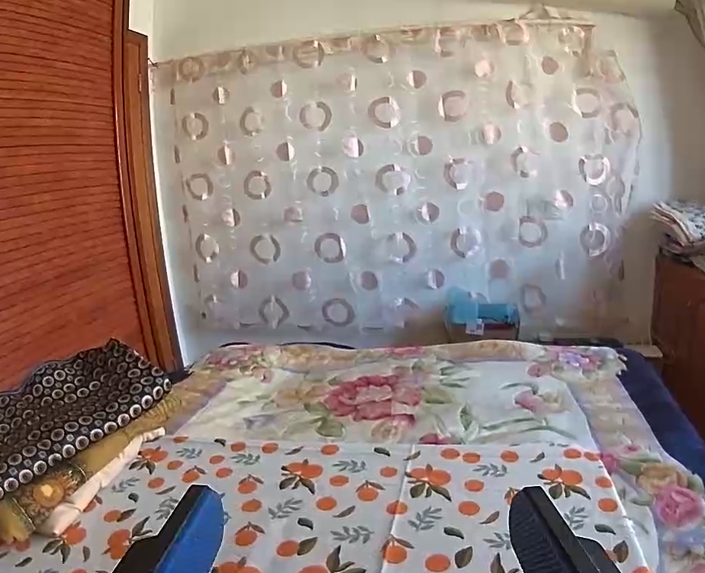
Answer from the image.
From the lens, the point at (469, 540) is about 1.2 ft away.
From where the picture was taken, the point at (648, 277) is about 6.2 ft away.
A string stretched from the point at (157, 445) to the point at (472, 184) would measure 5.9 ft.
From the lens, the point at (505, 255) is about 6.7 ft away.
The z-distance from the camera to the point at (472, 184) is 6.6 ft.
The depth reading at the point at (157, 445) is 1.8 ft.
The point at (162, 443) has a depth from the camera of 1.8 ft.
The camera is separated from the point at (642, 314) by 6.3 ft.
